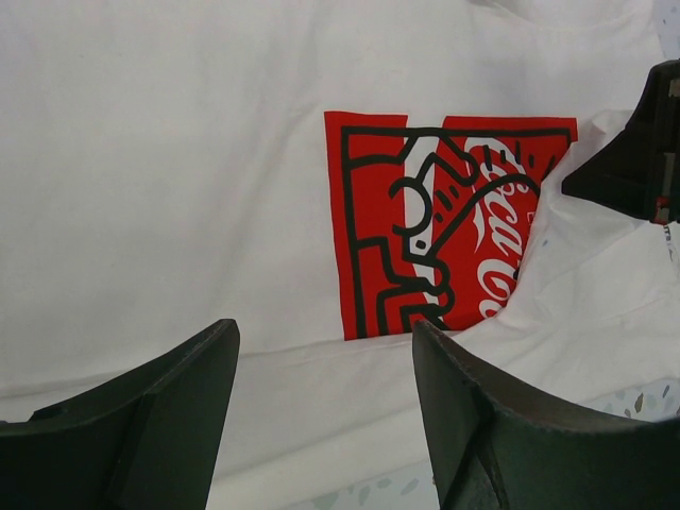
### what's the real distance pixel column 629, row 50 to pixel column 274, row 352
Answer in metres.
Roughly 0.456 m.

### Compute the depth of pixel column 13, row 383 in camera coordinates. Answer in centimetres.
I'd say 21.7 cm.

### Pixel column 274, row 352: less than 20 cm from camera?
No.

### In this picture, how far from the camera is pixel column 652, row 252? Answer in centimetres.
The depth is 43.5 cm.

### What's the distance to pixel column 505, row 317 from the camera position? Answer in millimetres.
It's 349 mm away.

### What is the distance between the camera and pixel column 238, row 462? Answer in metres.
It's about 0.264 m away.

